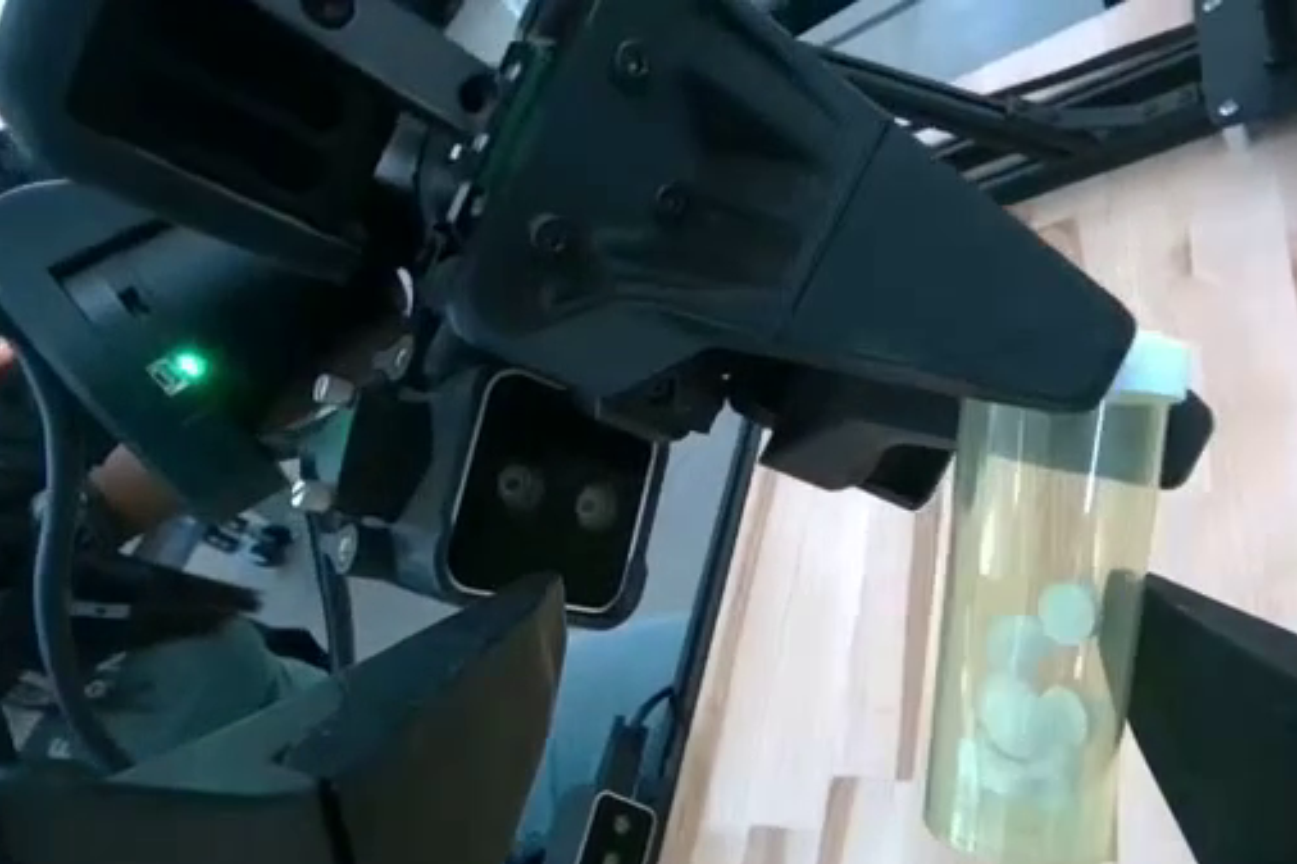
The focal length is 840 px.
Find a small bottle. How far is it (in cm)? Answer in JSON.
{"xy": [1054, 470], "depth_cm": 9.8}
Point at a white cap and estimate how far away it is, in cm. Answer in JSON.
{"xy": [1152, 375], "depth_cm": 9.7}
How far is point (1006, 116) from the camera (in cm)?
55.6
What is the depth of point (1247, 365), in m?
0.398
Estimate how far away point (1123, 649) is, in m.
0.099
